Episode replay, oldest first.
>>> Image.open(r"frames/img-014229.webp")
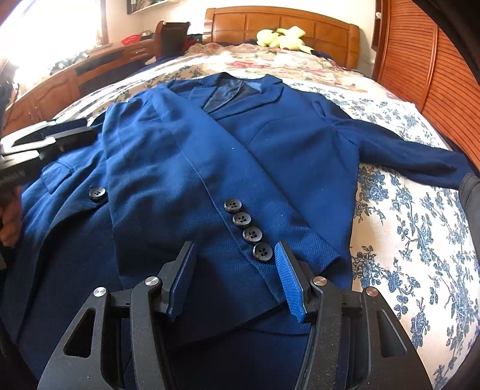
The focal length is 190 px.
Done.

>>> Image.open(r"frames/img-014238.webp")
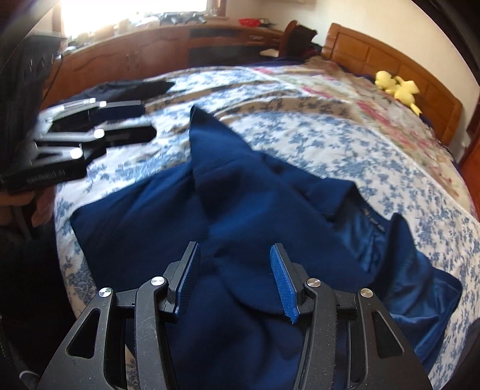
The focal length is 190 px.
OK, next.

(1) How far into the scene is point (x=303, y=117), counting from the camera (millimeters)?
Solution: 422
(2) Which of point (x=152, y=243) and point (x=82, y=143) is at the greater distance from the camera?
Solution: point (x=152, y=243)
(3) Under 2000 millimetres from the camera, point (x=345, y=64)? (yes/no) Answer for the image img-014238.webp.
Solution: Yes.
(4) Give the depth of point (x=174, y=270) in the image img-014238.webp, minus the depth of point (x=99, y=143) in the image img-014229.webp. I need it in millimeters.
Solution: -135
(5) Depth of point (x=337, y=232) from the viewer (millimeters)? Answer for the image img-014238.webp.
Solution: 209
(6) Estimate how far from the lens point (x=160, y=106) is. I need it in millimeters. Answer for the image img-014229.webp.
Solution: 275
